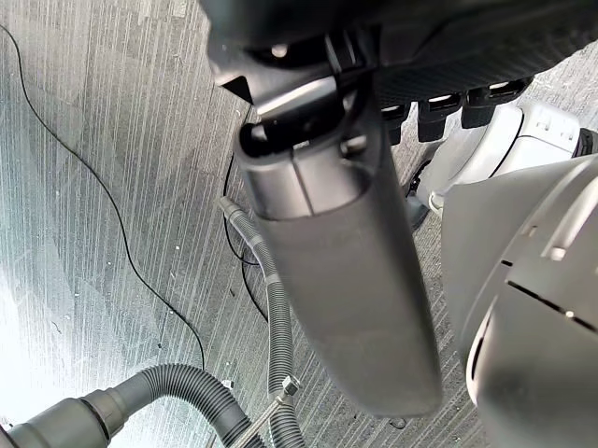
Input: Which is further off, the surface at column 67, row 303 or the surface at column 210, row 108?
Output: The surface at column 67, row 303
Input: Measured from the camera, is the surface at column 61, row 150 farther than the surface at column 200, row 54? Write 1 for yes and 0 for no.
Output: 1
Input: Tell me: the surface at column 145, row 186 or the surface at column 83, row 259, which is nearer the camera?
Output: The surface at column 145, row 186
Input: Report the depth value at the surface at column 41, row 210. [cm]
Output: 89.0 centimetres
Input: How far would I have to move to get from the surface at column 41, row 210 to the surface at column 61, row 150 in a straight line (cm)?
Output: 22.2 centimetres
